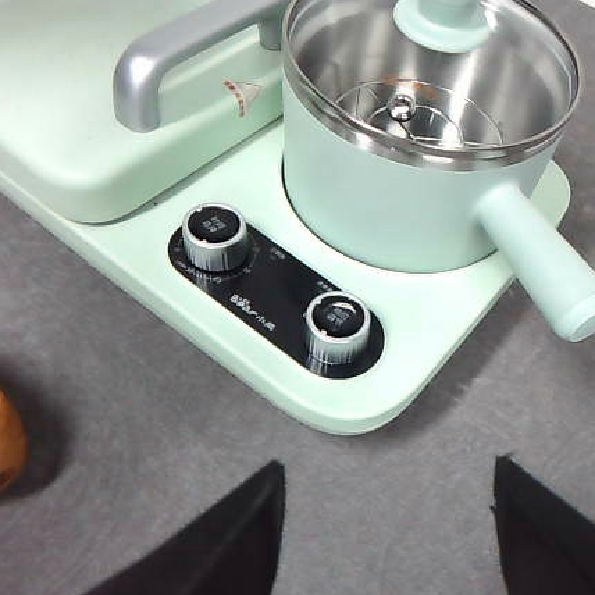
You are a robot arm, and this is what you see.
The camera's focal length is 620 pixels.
Is the pointing axis of your fingers within 2 inches of the steamer @ x=391, y=195? (yes/no)
Yes.
how far do I still have to push forward to be even with the steamer @ x=391, y=195
Answer in inches.
8.3
